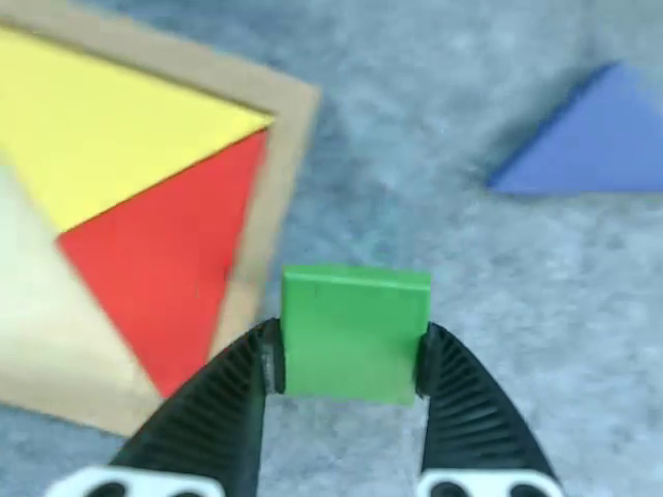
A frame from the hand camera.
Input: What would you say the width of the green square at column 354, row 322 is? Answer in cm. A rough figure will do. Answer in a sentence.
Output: The true width of the green square at column 354, row 322 is 3 centimetres.
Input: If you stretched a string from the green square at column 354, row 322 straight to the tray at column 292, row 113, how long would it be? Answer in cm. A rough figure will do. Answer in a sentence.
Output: The straight-line distance between the green square at column 354, row 322 and the tray at column 292, row 113 is 6 centimetres.
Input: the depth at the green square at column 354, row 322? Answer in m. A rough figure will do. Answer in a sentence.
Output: The green square at column 354, row 322 has a depth from the camera of 0.11 metres.
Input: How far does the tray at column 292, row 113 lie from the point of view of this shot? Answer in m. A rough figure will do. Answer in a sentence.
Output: The distance from the camera to the tray at column 292, row 113 is 0.12 metres.
